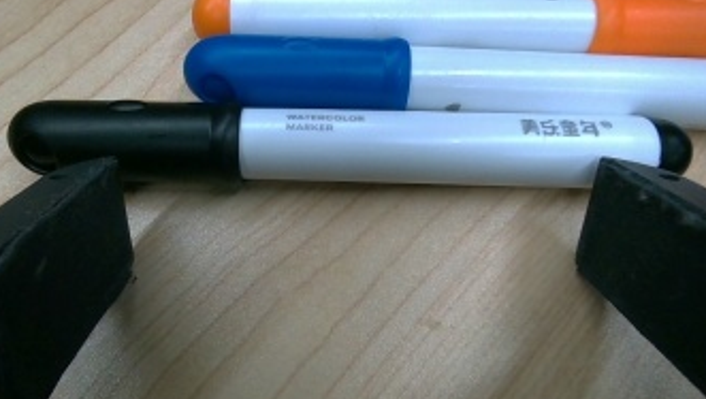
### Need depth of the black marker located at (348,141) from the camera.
~89 millimetres

